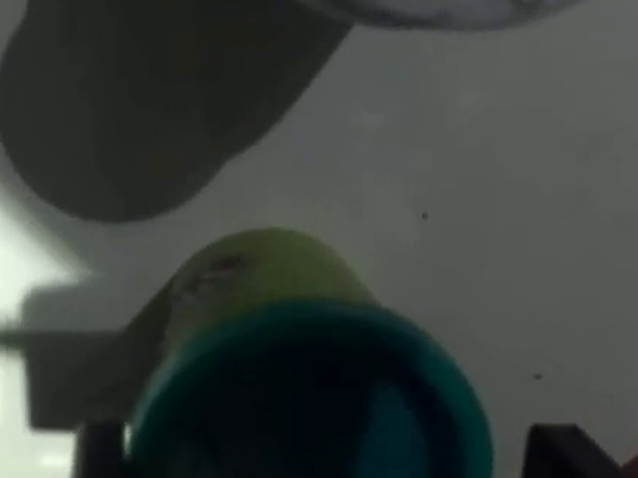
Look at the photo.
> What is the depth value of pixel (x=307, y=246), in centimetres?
18.5 cm
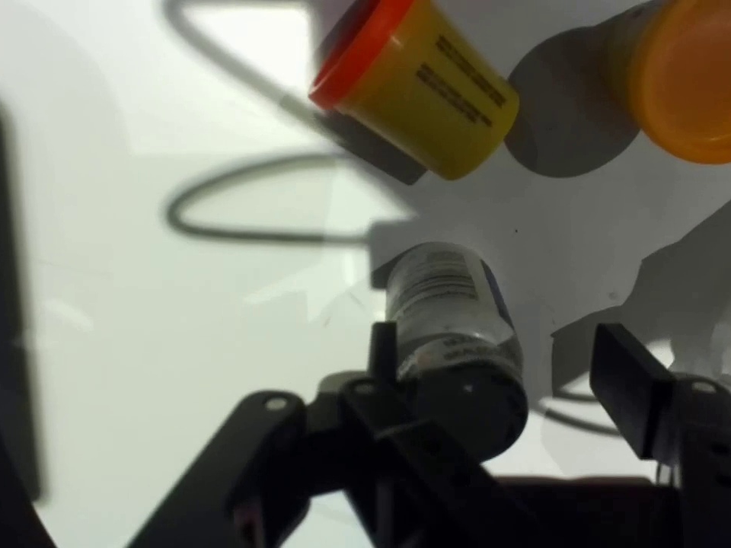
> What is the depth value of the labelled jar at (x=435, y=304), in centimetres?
18.5 cm
